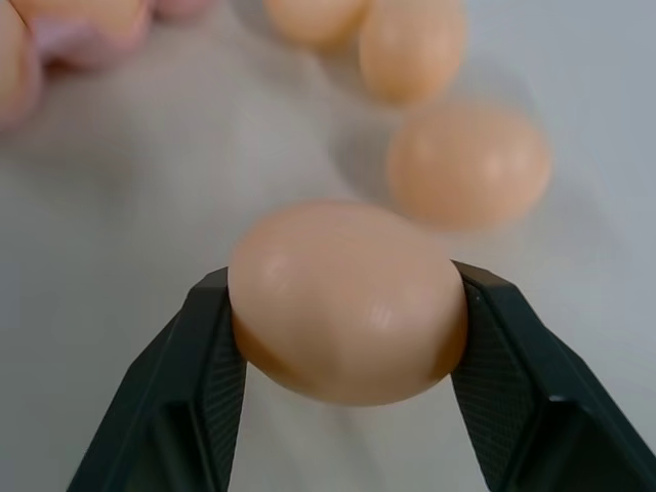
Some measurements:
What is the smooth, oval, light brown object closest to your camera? An egg
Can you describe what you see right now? My dark gripper is holding a light brown egg above a pale surface, with more eggs lying blurred behind it and part of a pink object with similar brown, rounded shapes at the top left.
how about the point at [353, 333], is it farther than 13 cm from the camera Nope
